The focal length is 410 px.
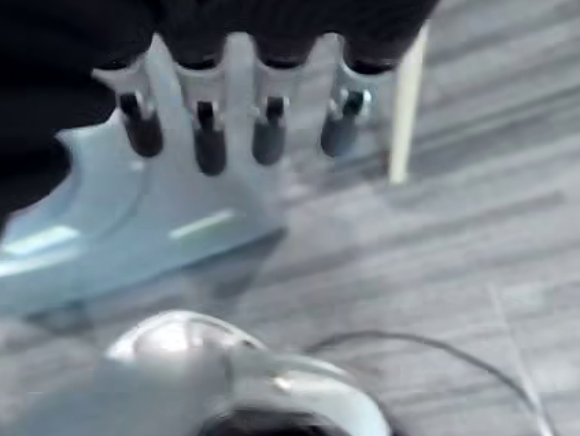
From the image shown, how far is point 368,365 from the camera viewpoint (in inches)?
25.58

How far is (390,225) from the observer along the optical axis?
700 millimetres

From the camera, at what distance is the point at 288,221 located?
2.489ft

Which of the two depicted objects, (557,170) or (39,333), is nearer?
(557,170)

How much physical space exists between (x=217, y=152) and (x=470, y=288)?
0.57m

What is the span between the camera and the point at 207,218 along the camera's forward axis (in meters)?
0.57

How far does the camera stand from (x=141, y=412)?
9.8cm

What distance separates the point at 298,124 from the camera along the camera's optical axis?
0.82 metres

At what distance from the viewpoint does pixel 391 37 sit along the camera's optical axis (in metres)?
0.09

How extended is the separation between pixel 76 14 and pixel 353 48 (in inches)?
2.45

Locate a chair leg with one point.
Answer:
(409, 126)

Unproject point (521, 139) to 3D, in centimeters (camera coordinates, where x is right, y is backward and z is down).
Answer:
(37.1, -67.2, -12.7)

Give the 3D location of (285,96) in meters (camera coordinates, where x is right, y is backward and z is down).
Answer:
(-0.002, -0.154, -0.046)

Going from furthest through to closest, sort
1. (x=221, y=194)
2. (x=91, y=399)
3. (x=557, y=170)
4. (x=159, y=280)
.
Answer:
(x=159, y=280)
(x=557, y=170)
(x=221, y=194)
(x=91, y=399)

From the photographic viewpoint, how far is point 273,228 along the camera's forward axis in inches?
30.04

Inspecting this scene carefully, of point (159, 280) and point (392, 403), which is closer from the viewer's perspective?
point (392, 403)

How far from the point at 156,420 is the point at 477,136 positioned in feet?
2.35

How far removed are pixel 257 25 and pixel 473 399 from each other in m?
0.64
